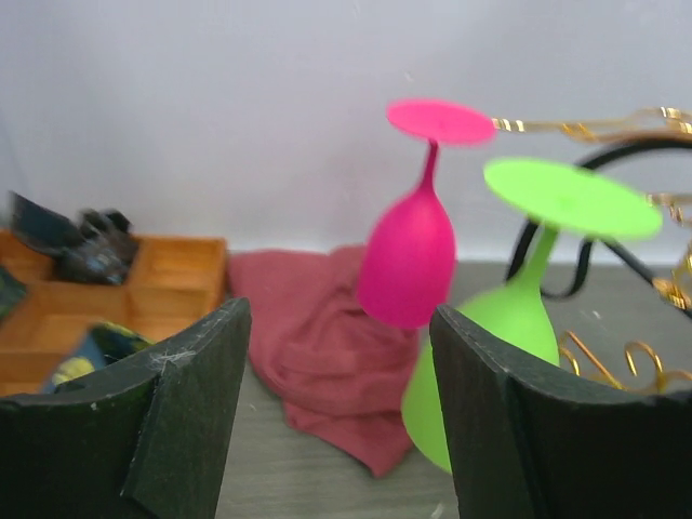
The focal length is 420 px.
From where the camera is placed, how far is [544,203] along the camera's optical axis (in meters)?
0.18

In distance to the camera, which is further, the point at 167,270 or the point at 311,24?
the point at 167,270

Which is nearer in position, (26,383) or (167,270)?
(26,383)

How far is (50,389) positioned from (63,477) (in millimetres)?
286

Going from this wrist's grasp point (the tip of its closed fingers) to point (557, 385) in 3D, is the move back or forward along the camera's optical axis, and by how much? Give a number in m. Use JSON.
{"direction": "back", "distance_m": 0.072}

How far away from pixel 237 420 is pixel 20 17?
1.406ft

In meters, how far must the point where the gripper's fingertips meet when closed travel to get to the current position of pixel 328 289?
0.33

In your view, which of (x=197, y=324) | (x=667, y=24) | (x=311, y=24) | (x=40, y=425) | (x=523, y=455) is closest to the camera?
(x=40, y=425)

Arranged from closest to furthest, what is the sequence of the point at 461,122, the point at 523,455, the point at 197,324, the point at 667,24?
the point at 523,455
the point at 197,324
the point at 461,122
the point at 667,24

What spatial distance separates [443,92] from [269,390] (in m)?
0.38

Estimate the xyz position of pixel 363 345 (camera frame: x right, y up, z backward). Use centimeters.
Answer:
(1.8, -8.4, -42.3)

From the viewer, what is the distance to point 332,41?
1.446 feet

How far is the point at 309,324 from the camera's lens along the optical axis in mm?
436

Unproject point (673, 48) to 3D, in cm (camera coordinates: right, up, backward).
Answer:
(37.4, 24.4, -48.0)

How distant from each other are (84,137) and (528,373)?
1.755 feet

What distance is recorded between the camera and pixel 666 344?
510 millimetres

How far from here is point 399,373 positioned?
0.40 m

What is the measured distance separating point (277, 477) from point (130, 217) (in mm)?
377

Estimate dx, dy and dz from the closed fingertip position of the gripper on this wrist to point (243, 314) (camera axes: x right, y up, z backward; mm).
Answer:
(-31, 0, 10)

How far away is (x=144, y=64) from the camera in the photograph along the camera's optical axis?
0.43 metres

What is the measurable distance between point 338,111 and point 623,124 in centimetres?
36.2

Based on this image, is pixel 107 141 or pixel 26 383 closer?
pixel 26 383

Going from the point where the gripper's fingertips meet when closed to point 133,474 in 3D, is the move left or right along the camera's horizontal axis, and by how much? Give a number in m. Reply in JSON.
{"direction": "left", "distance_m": 0.032}

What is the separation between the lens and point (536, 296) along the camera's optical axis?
0.22 metres

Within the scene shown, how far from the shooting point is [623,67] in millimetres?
487

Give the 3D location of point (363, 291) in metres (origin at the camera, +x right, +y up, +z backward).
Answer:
(0.015, -0.026, -0.369)

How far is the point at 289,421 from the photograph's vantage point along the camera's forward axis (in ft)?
1.21
